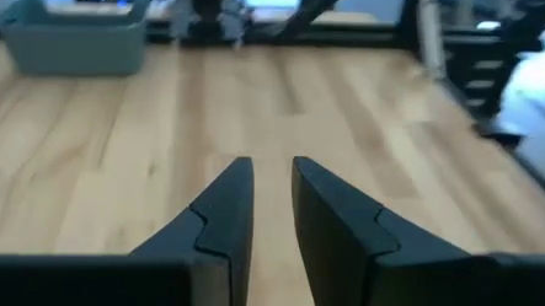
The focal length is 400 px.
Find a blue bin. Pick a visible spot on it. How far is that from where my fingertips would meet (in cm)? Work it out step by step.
Where the fingertips would meet: at (274, 178), depth ≈ 11.0 cm
Blue bin: at (75, 38), depth ≈ 56.2 cm
Forward = object depth - fingertip depth = 56.2 - 11.0 = 45.2 cm
Right of the fingertips ≈ -23.9 cm
Down from the fingertips ≈ -11.8 cm
Total distance = √(forward² + right² + down²) = √(45.2² + (-23.9)² + (-11.8)²) = 52.5 cm
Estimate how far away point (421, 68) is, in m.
0.687
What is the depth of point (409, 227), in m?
0.067
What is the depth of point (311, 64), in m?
0.674
